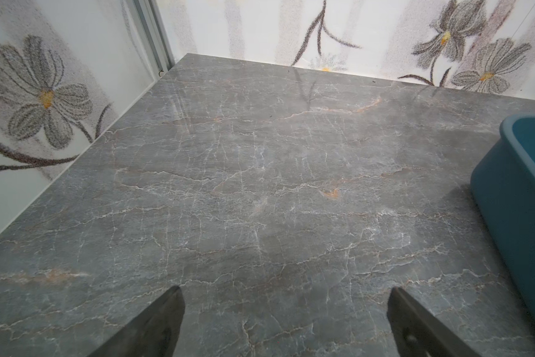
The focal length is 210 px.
Need the left-right offset of the dark teal storage box at (526, 177) wrt the fingertips. Measure in centimeters. A rough figure will do. right 20
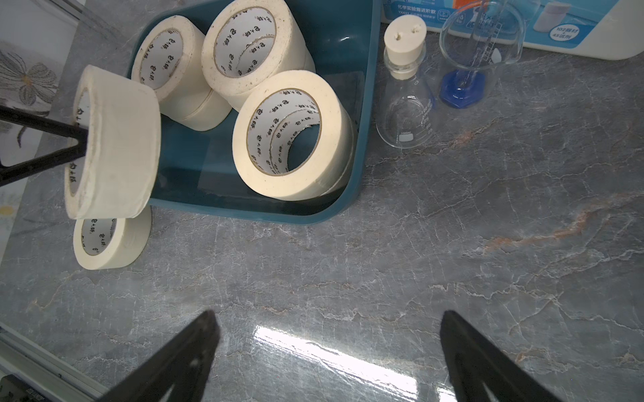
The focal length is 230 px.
Need the left-right offset of the dark teal storage box at (200, 185) wrt the fingertips. Measure in centimeters. A rough figure will do. left 19
